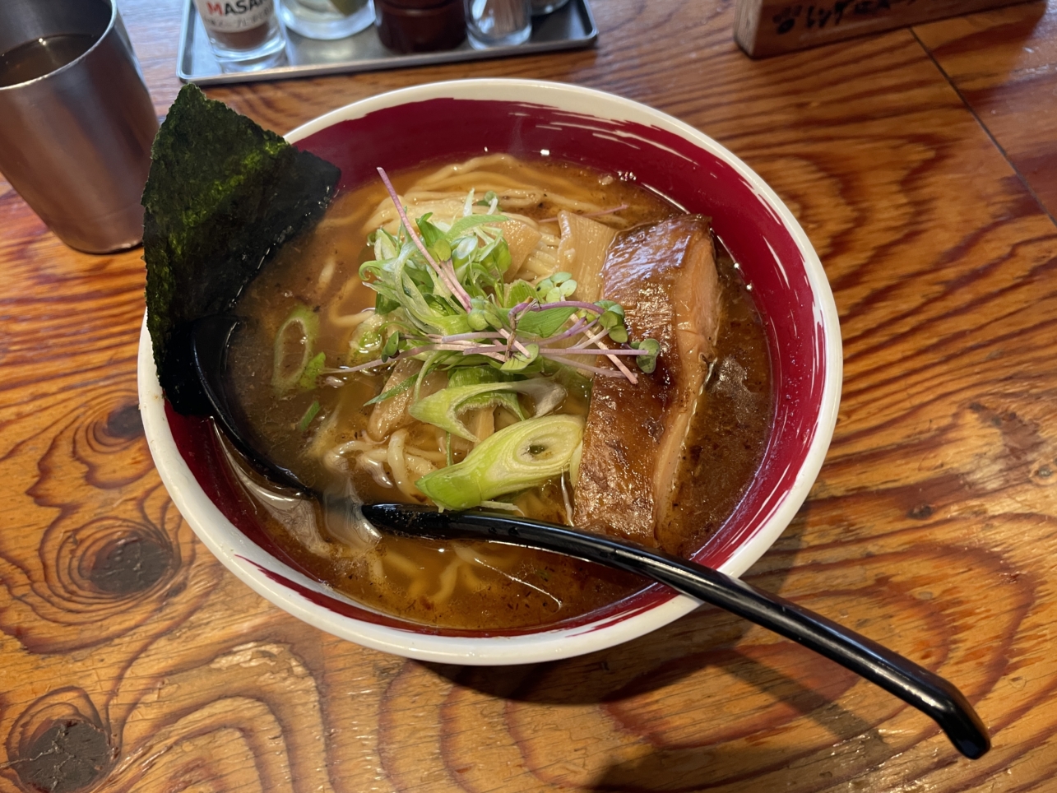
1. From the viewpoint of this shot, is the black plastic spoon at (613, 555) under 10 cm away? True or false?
false
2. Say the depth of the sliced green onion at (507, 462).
26.3 cm
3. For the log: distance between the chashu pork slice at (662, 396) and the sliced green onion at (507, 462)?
5.4 cm
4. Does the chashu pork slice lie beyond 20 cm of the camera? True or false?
true
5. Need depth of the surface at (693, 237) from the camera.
29.9 cm
